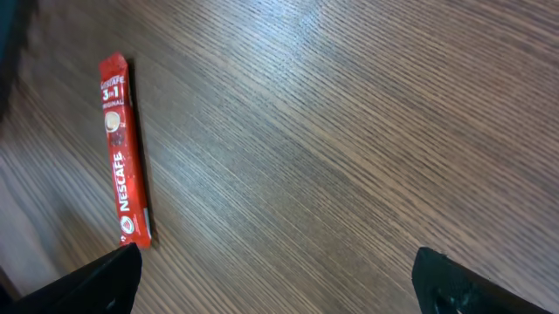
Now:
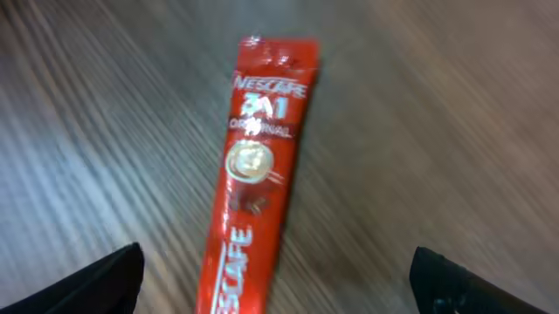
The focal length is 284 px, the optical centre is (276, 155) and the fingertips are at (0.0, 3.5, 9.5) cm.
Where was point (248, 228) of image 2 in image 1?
[119, 152]
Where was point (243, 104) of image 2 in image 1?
[103, 96]
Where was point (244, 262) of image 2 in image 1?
[122, 168]
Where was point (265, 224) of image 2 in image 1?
[125, 147]
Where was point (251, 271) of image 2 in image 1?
[125, 171]
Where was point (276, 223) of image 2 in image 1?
[131, 146]
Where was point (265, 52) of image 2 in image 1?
[107, 66]
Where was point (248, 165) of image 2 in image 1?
[111, 123]
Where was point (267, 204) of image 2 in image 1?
[123, 138]
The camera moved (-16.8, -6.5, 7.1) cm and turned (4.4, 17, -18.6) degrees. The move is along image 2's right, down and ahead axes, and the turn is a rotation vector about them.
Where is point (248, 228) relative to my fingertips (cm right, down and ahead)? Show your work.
Match in image 1: (119, 152)
Lens distortion: small
Without the rotation = (119, 152) rotated by (-4.4, -17, 18.6) degrees = (-6, 97)
Shift in x = -6 - 248 = -254 px
Pixels from centre = -6 - 276 = -282 px
Depth = (focal length * move right - pixels from centre * move ahead) / shift = (284 * (-16.8) - (-282) * 7.1) / (-254) = (-4771.2 - (-2002.2)) / (-254) = -2769 / (-254) = 10.9 cm
Right of the camera = (x - centre x) * depth / focal length = (248 - 276) * 10.9 / 284 = -1.1 cm
Down from the camera = (y - centre y) * depth / focal length = (228 - 155) * 10.9 / 284 = 2.8 cm
Offset = (right, down, depth) - fingertips = (-1.1, 2.8, 10.9) - (0.0, 3.5, 9.5) = (-1.1, -0.7, 1.4) cm
Between the fingers? no
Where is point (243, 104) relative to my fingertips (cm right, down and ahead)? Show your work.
Match in image 1: (103, 96)
Lens distortion: small
Without the rotation = (103, 96) rotated by (-4.4, -17, 18.6) degrees = (0, 26)
Shift in x = 0 - 243 = -243 px
Pixels from centre = 0 - 276 = -276 px
Depth = (focal length * move right - pixels from centre * move ahead) / shift = (284 * (-16.8) - (-276) * 7.1) / (-243) = (-4771.2 - (-1959.6)) / (-243) = -2811.6 / (-243) = 11.6 cm
Right of the camera = (x - centre x) * depth / focal length = (243 - 276) * 11.6 / 284 = -1.3 cm
Down from the camera = (y - centre y) * depth / focal length = (104 - 155) * 11.6 / 284 = -2.1 cm
Offset = (right, down, depth) - fingertips = (-1.3, -2.1, 11.6) - (0.0, 3.5, 9.5) = (-1.3, -5.6, 2.1) cm
Between the fingers? no
